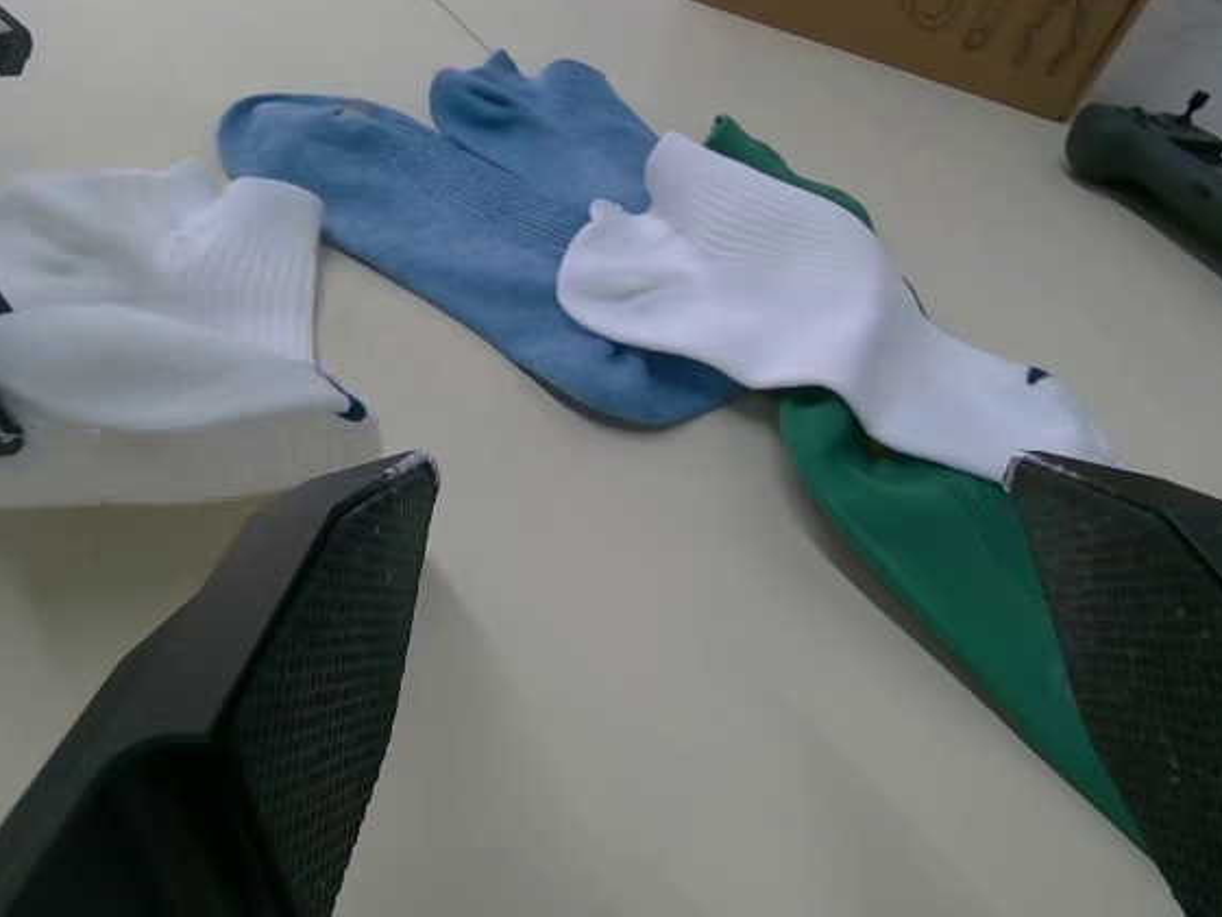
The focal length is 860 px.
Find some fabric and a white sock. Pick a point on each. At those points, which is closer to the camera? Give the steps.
Fabric: at (151, 351), depth ≈ 13.9 cm
White sock: at (748, 275), depth ≈ 28.2 cm
Comparison: 13.9 < 28.2
Closer: fabric
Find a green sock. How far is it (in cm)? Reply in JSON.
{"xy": [935, 530], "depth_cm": 23.5}
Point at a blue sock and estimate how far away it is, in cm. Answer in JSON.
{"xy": [423, 210], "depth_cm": 29.7}
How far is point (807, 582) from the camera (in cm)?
23.0
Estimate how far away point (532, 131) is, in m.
0.35
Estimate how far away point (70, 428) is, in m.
0.14
